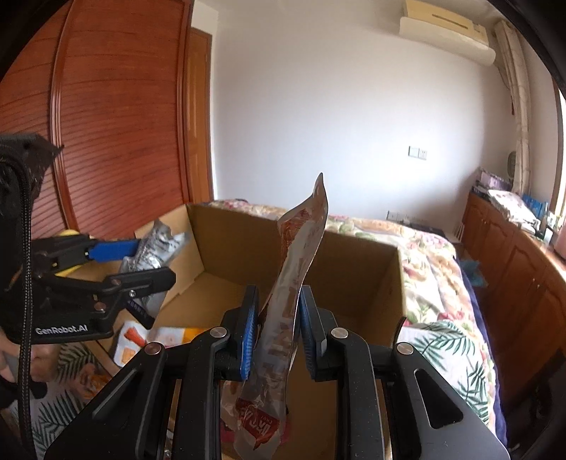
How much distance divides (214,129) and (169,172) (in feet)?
3.96

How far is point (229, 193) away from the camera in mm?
2258

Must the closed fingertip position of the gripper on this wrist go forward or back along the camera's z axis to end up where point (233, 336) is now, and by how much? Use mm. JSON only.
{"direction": "back", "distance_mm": 52}

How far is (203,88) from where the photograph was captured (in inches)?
64.63

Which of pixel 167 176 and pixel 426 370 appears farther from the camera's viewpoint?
pixel 167 176

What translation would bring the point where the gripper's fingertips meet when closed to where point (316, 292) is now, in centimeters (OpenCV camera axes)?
(5.1, 4.2, 15.4)

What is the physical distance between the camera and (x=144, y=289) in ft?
0.40

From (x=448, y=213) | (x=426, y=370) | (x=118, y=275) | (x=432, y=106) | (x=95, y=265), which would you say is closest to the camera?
(x=426, y=370)

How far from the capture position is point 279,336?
0.296ft

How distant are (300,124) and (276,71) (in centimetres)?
54.7

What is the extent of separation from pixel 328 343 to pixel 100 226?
0.96 m

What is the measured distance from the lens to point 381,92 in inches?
51.94

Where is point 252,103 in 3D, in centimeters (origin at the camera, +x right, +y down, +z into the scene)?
(-23.3, -119.0, 172.7)

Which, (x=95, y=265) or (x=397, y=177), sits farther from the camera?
(x=397, y=177)

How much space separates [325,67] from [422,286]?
1.72 m

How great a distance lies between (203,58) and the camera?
1.48 m

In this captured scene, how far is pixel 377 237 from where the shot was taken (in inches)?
39.36

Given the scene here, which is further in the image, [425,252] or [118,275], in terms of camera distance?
[425,252]

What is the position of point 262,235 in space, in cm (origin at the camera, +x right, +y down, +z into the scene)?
(-1.9, 0.2, 28.2)

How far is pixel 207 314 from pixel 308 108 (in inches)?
70.51

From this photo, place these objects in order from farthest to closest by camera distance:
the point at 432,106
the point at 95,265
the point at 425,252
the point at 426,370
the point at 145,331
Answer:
the point at 432,106, the point at 425,252, the point at 145,331, the point at 95,265, the point at 426,370

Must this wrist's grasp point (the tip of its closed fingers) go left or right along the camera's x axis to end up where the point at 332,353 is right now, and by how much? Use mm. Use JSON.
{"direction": "right", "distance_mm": 19}

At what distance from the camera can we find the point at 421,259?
0.84m

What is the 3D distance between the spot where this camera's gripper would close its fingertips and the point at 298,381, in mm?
128

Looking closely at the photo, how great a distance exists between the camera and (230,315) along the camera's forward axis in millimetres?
92

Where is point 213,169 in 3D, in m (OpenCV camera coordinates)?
(-0.678, -0.686, 2.185)

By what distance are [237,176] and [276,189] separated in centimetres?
43.1
